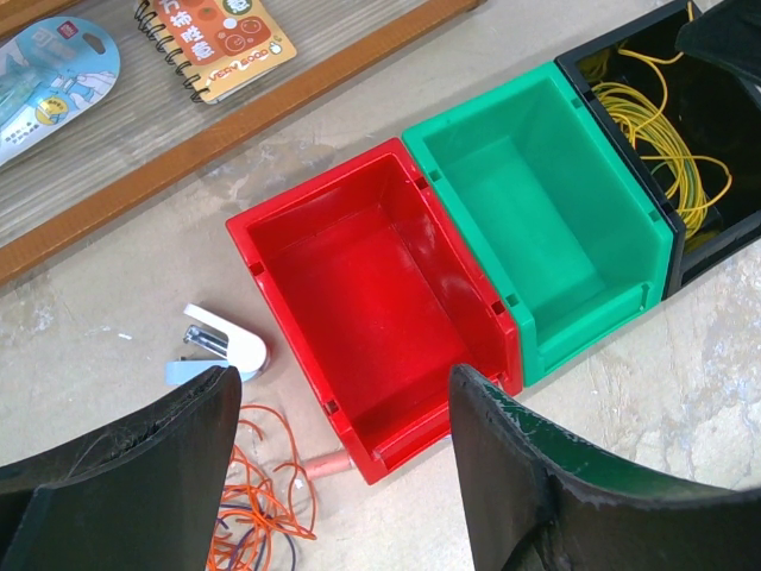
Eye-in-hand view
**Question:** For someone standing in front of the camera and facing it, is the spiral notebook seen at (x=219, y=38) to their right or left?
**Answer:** right

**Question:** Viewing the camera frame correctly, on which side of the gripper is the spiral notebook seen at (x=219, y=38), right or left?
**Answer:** left

